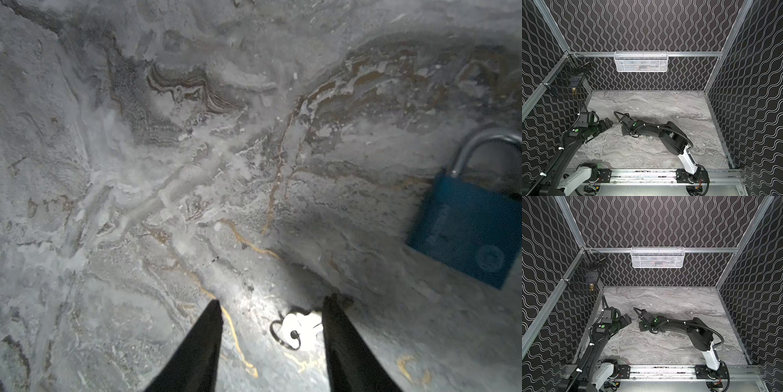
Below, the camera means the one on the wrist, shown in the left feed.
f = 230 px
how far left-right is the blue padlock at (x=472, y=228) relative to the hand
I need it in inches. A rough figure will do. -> About 3 in to the right.
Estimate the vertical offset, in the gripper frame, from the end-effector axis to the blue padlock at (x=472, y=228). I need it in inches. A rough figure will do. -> 1 in up.
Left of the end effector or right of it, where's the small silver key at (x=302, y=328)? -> right
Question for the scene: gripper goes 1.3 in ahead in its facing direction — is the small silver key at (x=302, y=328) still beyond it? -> nope
